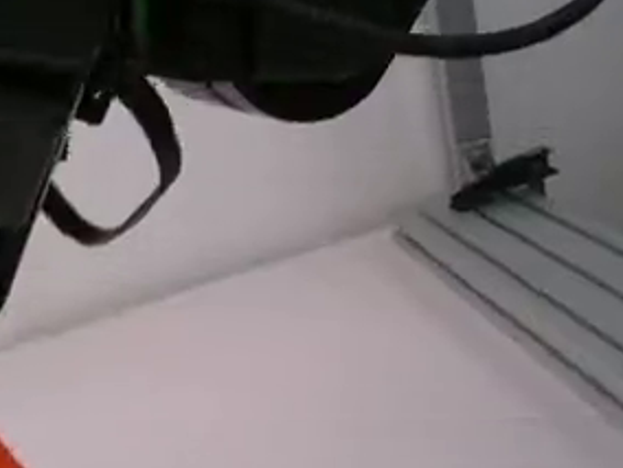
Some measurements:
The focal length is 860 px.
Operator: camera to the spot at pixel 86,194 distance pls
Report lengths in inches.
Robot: 33.8
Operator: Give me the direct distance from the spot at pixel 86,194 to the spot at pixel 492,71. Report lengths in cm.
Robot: 41.4
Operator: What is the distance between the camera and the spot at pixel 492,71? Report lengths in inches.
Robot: 34.3
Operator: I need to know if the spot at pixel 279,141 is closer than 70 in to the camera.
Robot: yes
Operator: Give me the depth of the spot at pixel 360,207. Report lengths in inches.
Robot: 36.5
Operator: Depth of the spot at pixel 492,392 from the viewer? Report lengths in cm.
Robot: 59.5
